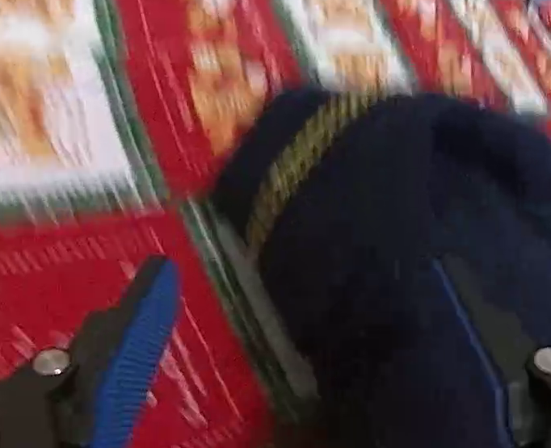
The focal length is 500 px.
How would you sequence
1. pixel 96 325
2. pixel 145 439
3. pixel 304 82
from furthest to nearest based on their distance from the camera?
1. pixel 304 82
2. pixel 145 439
3. pixel 96 325

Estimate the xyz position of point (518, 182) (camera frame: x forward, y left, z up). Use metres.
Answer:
(0.199, -0.107, 0.016)

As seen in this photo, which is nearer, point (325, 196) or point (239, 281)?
point (325, 196)

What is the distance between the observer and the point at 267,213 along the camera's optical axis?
0.567 ft

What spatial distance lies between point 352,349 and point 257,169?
7.2cm

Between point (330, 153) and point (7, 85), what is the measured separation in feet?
0.401

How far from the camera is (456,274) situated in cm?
10.7

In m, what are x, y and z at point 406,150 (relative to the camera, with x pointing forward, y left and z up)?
(0.157, -0.043, 0.024)

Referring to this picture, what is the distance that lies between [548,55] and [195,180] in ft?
1.502

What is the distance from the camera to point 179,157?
193 millimetres

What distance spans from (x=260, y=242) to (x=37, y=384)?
111 millimetres

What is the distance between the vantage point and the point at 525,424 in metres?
0.069

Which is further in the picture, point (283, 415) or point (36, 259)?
point (283, 415)

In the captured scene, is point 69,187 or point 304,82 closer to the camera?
point 69,187

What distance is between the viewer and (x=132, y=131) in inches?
7.30

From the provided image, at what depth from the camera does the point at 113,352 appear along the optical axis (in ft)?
0.274

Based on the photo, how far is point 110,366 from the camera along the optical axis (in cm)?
8.1

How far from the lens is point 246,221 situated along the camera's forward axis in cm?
18.3

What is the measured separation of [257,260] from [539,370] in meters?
0.119

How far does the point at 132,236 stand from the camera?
17.1 centimetres

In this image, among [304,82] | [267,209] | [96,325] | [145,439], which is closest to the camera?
[96,325]

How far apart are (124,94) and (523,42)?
418 mm

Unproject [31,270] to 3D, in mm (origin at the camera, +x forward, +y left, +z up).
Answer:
(148, 79, -18)
